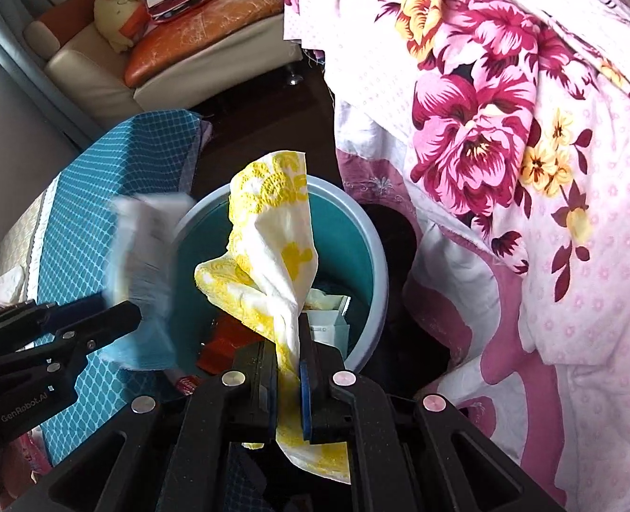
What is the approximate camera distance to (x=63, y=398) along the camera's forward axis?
2.82 inches

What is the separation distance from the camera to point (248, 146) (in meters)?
0.992

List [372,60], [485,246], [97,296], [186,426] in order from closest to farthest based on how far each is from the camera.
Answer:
[186,426] → [97,296] → [485,246] → [372,60]

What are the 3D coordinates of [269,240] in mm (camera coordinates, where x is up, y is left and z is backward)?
(5, 15, -94)

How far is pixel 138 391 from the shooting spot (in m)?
0.184

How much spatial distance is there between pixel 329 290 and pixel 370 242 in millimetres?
196

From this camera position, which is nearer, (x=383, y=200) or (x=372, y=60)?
(x=372, y=60)

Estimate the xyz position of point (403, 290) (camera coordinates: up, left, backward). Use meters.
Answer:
(-0.053, -0.136, -0.429)

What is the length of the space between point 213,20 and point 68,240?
36.16 inches

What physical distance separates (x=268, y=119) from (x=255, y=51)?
279 millimetres

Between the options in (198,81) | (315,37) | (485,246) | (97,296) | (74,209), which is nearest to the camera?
(97,296)

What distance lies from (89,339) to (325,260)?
0.314 metres

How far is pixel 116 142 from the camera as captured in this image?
12.77 inches

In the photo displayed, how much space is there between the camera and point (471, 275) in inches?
10.32

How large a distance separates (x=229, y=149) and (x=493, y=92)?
101.7 cm

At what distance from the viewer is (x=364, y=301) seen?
36.2 cm

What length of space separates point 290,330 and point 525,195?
0.529ft

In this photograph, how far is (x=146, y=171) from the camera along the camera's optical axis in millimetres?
325

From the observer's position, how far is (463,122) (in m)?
0.172

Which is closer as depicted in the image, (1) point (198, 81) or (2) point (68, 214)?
(2) point (68, 214)

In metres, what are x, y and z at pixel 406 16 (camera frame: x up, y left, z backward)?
(0.211, -0.089, -0.184)

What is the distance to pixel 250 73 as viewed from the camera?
90.9 cm

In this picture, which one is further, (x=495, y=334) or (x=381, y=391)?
(x=495, y=334)
